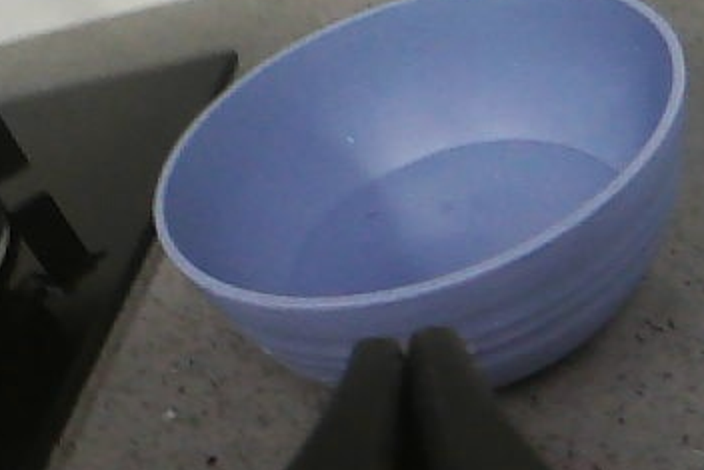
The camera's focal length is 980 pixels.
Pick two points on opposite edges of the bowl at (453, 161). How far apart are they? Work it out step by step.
Real size ~ 14.2 cm
Edge pixels: (161, 176), (677, 182)
Apparent size = sqrt((677 - 161)**2 + (182 - 176)**2) = 516 px
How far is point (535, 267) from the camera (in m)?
0.210
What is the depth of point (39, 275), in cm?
38.5
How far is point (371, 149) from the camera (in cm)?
34.6
